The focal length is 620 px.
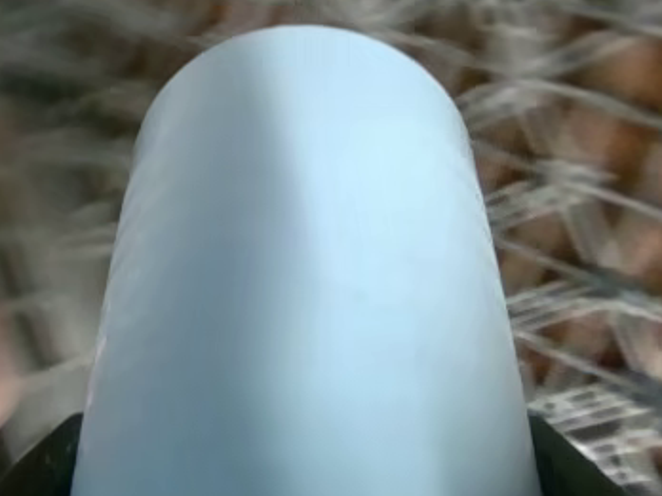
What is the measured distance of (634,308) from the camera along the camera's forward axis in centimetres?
29.5

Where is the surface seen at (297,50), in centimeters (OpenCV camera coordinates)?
(-0.6, -3.2, 10.0)

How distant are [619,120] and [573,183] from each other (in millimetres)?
35

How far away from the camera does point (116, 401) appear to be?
0.077 meters

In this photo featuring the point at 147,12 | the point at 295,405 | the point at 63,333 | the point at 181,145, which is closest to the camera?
the point at 295,405

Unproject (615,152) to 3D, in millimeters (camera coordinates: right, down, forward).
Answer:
(132, -45, 295)

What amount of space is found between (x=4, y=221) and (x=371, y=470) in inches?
16.52

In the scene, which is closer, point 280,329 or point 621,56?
point 280,329

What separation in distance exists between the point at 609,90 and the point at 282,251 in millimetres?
266

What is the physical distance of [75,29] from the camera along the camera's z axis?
0.368 meters

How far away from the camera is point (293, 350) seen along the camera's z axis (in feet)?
0.236

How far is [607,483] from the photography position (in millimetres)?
76

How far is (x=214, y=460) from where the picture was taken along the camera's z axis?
0.066 meters

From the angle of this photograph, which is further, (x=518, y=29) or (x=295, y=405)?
(x=518, y=29)

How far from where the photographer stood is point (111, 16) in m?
0.363

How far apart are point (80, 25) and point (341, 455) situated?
375 millimetres

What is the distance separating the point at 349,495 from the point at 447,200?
0.152 feet

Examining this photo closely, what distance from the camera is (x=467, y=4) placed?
0.307m

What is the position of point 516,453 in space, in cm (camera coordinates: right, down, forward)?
(2.4, 2.6, 8.2)

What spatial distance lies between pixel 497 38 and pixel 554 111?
0.148 ft

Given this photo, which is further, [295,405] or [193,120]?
[193,120]

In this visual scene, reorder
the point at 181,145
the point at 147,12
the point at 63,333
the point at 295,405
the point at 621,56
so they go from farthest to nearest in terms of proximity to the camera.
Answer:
the point at 147,12, the point at 63,333, the point at 621,56, the point at 181,145, the point at 295,405

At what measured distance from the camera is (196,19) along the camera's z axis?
0.348 meters
